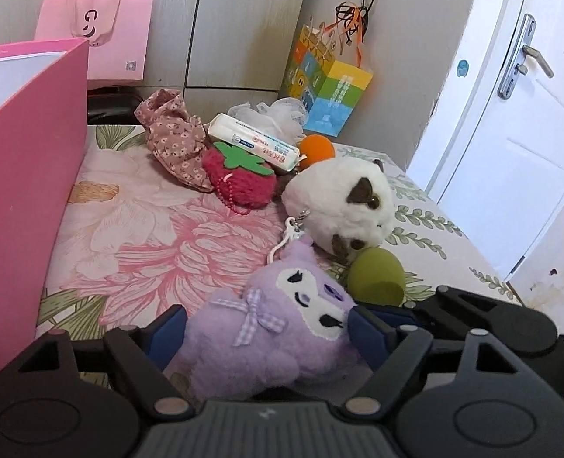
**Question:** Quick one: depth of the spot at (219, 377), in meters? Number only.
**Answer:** 0.129

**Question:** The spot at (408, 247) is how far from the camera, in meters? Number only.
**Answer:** 0.287

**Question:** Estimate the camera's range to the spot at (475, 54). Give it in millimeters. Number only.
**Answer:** 491

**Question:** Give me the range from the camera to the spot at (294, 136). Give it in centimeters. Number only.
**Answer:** 34.1

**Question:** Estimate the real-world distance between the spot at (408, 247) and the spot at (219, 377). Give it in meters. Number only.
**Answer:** 0.220

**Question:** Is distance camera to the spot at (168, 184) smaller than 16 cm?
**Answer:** no

